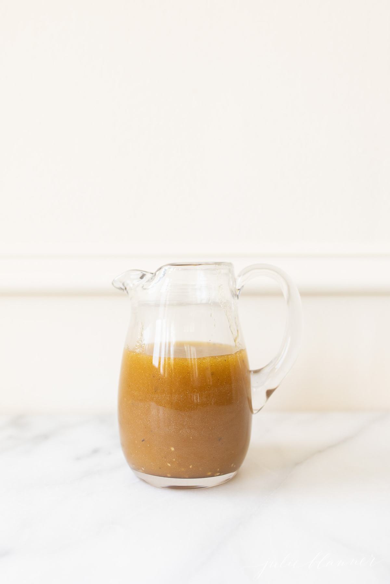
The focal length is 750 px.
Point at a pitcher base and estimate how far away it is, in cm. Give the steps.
Position in the image: (183, 480)
Opposite edges: (135, 475), (229, 479)
Span in pixels = √((229 − 135)² + (479 − 475)²) = 94 px
Actual span ≈ 5.8 cm
Depth = focal length × actual span ÷ span in pixels = 750 × 5.8 ÷ 94 = 46.3 cm
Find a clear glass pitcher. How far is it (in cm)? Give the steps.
Position in the image: (193, 372)
Opposite edges: (176, 488), (213, 264)
Span in pixels = √((213 − 176)² + (488 − 264)²) = 227 px
Actual span ≈ 14.0 cm
Depth = focal length × actual span ÷ span in pixels = 750 × 14.0 ÷ 227 = 46.3 cm
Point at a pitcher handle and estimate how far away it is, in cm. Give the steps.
Position in the image: (289, 337)
Opposite edges: (255, 413), (278, 268)
Span in pixels = √((278 − 255)² + (413 − 268)²) = 147 px
Actual span ≈ 9.6 cm
Depth = focal length × actual span ÷ span in pixels = 750 × 9.6 ÷ 147 = 49.0 cm
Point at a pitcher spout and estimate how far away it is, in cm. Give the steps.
Position in the image: (130, 280)
Opposite edges: (113, 285), (151, 273)
Span in pixels = √((151 − 113)² + (285 − 273)²) = 40 px
Actual span ≈ 2.6 cm
Depth = focal length × actual span ÷ span in pixels = 750 × 2.6 ÷ 40 = 48.8 cm
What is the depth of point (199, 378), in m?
0.447
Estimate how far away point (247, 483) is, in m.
0.469
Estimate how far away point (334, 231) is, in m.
0.597
